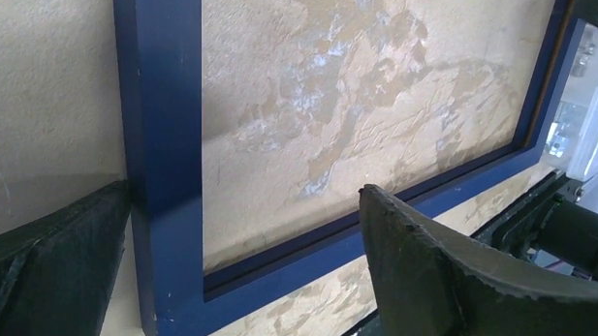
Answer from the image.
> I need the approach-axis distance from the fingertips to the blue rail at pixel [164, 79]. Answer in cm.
About 1.8 centimetres, forward only.
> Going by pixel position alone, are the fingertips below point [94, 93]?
Yes.
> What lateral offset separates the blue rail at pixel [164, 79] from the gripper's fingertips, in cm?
Roughly 2.5 centimetres to the left.
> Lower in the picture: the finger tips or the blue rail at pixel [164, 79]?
The finger tips are lower in the picture.
